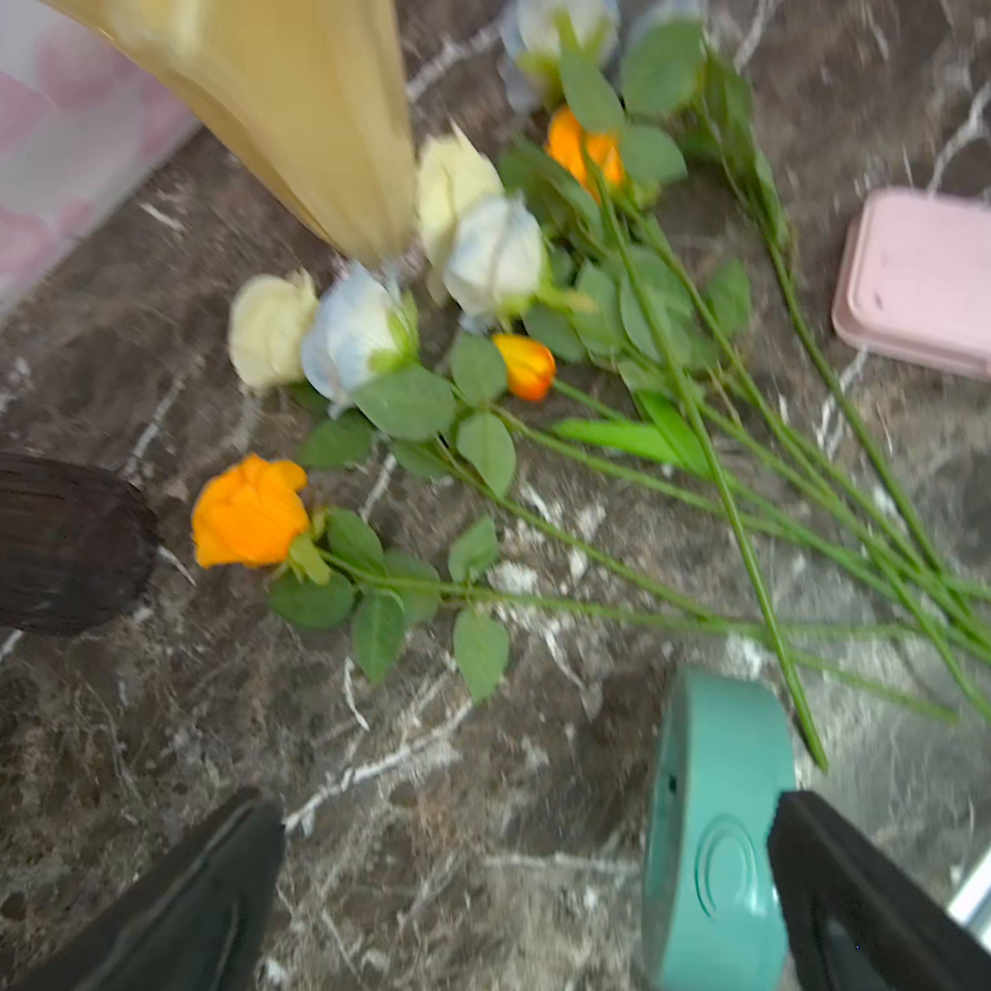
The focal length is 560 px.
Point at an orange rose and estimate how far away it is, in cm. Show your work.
Location: (249, 517)
Edge pixels: (248, 455), (252, 565)
Size in pixels = √((252 - 248)² + (565 - 455)²) = 110 px
Physical size ≈ 6.2 cm
Distance = focal length × physical size / size in pixels = 560 × 6.2 / 110 = 31.6 cm
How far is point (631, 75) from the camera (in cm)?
35.9
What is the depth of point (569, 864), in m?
0.319
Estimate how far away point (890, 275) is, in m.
0.353
